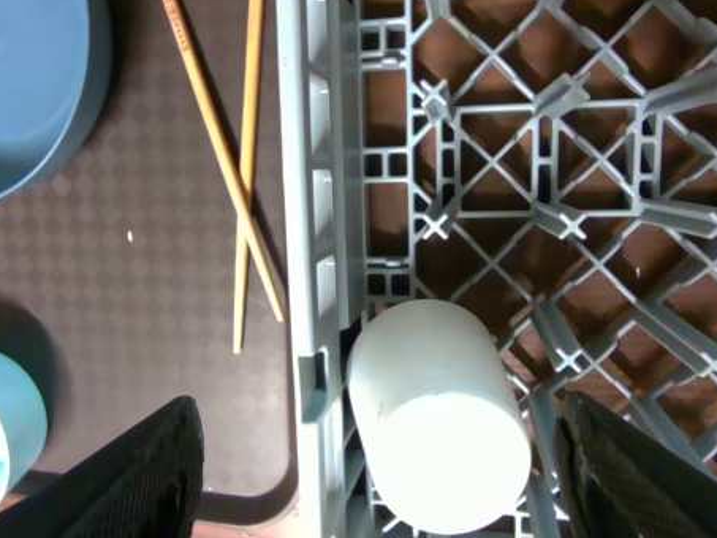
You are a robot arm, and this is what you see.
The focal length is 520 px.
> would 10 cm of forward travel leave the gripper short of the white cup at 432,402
No.
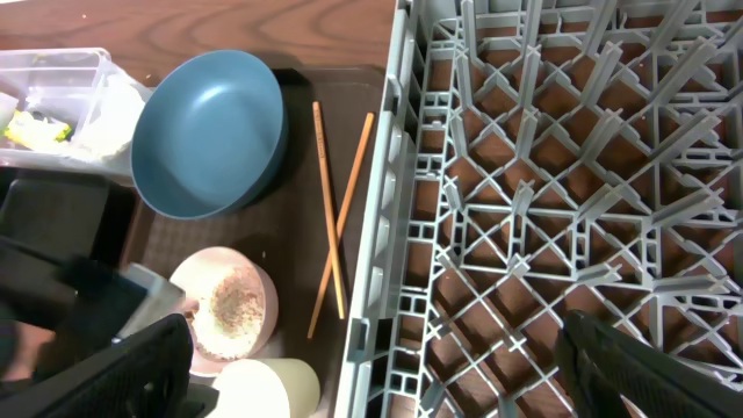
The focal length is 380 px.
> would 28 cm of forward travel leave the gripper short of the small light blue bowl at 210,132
Yes.
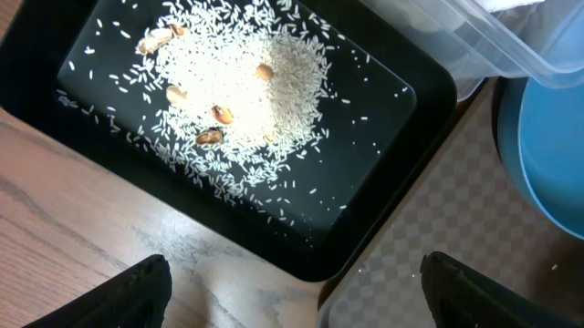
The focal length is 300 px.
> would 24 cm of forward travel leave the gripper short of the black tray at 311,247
No.
